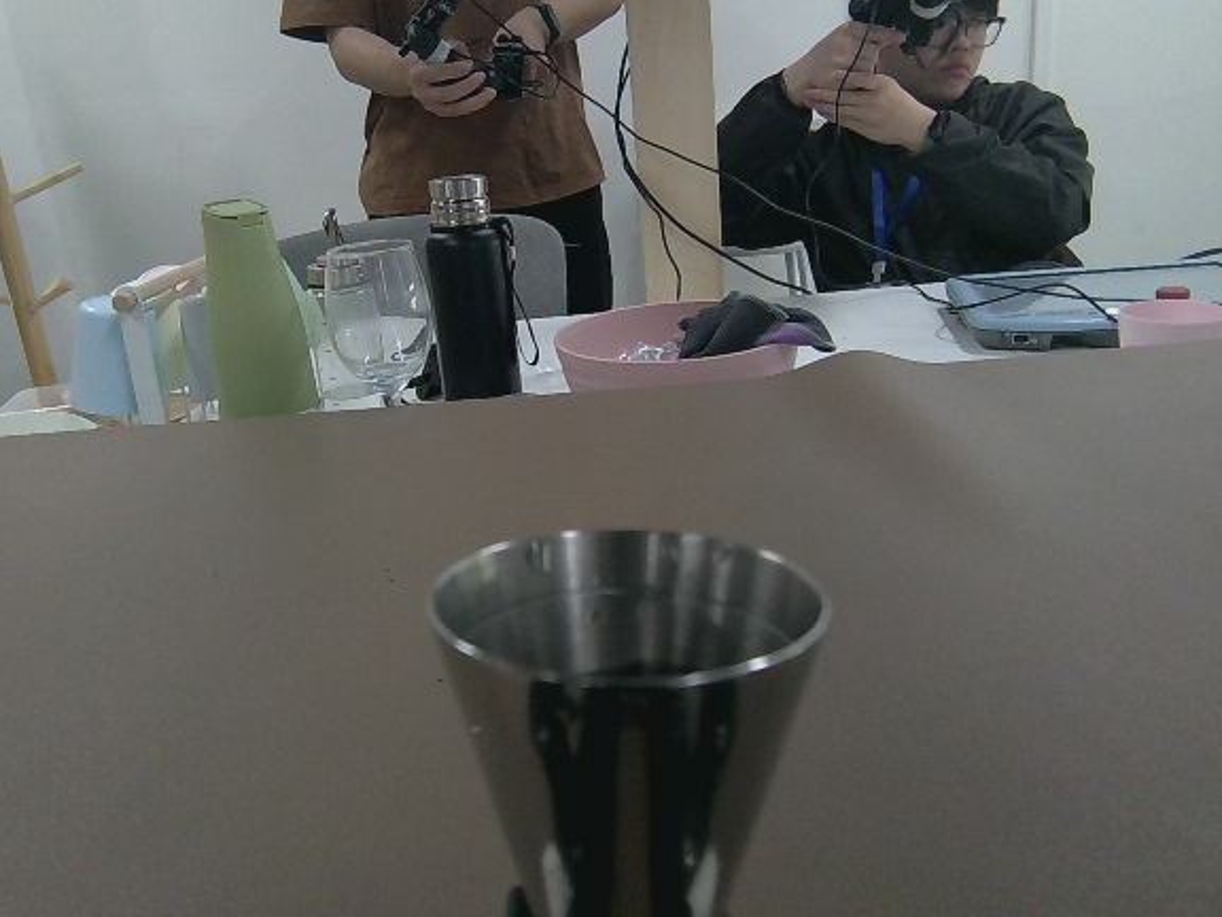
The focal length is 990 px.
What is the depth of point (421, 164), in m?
1.544
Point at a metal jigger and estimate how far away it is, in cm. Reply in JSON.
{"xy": [624, 663], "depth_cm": 13.3}
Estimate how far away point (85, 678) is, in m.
0.360
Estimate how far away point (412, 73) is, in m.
1.400
